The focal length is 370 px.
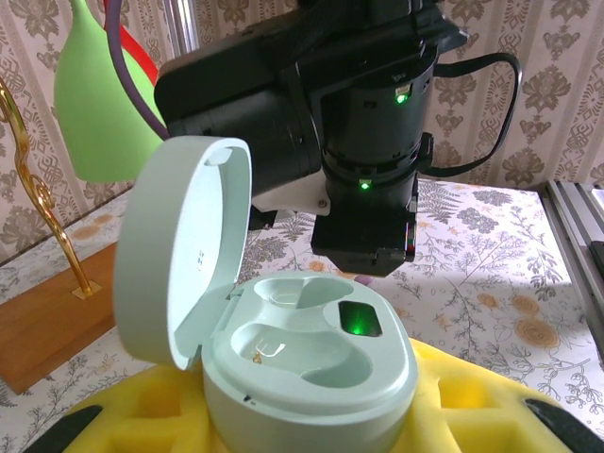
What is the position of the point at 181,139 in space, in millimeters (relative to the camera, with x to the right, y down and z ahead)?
(-22, -16, 65)

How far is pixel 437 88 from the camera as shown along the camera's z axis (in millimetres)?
651

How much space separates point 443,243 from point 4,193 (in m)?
0.61

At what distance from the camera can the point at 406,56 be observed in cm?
15.6

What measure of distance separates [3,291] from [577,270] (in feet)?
2.33

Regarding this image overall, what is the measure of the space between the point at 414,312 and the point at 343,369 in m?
0.36

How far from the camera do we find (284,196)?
0.25 metres

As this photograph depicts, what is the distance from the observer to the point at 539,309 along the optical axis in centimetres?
39.7

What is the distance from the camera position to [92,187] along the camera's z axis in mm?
627

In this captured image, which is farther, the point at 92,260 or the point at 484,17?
the point at 484,17

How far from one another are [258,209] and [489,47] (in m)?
0.55

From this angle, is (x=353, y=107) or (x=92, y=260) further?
(x=92, y=260)

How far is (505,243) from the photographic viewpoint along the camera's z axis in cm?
50.2

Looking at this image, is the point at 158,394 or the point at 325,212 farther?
the point at 325,212

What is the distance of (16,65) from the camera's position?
0.49m

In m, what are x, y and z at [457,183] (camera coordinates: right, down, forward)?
(0.276, -0.079, 0.665)

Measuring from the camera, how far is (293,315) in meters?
0.08

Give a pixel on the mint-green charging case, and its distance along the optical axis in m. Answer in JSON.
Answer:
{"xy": [312, 359], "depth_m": 0.066}
